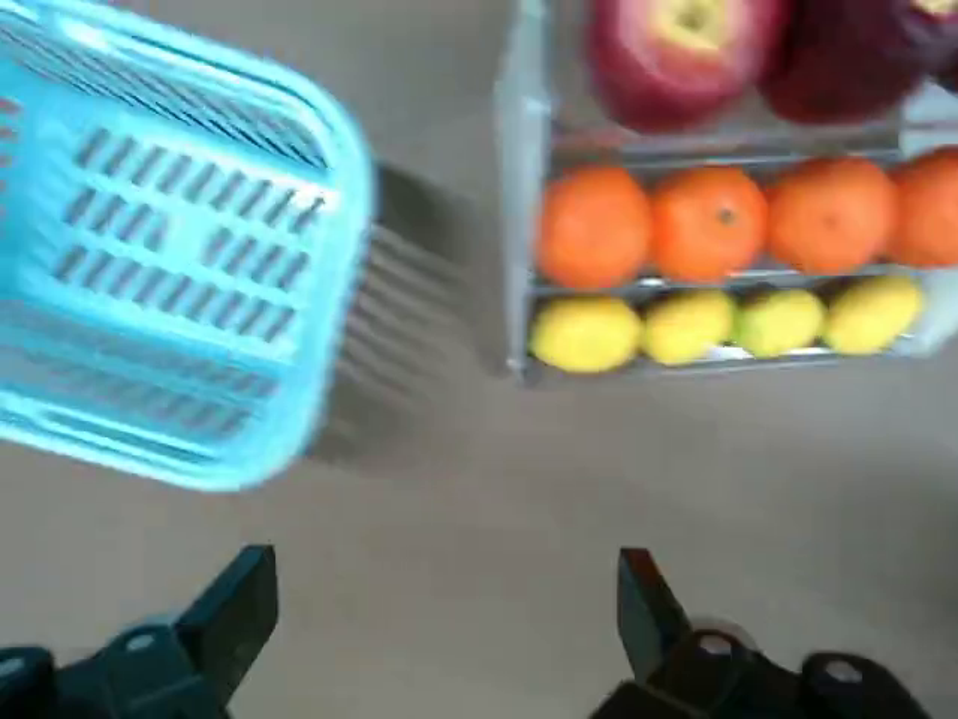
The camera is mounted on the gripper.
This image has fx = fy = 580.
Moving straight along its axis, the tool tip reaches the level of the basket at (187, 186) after 0.328 m.
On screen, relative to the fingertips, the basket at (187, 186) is higher.
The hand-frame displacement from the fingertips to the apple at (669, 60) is 0.082 m right, 0.163 m up and 0.097 m forward.
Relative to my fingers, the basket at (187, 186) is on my left.
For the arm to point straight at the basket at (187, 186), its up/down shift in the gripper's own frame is 0.156 m up.
